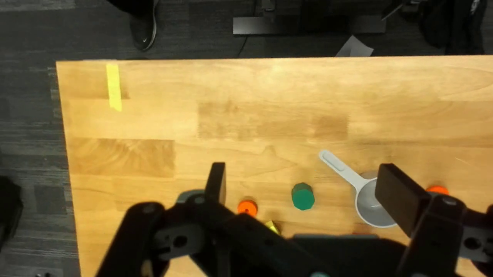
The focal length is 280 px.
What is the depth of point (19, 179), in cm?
149.2
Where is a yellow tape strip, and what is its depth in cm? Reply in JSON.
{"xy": [114, 87], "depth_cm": 53.2}
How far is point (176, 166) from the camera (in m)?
0.55
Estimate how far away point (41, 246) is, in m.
1.56
